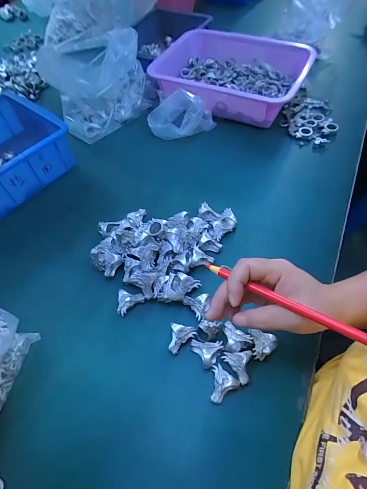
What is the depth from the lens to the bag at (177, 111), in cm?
56.0
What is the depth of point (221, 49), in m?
0.53
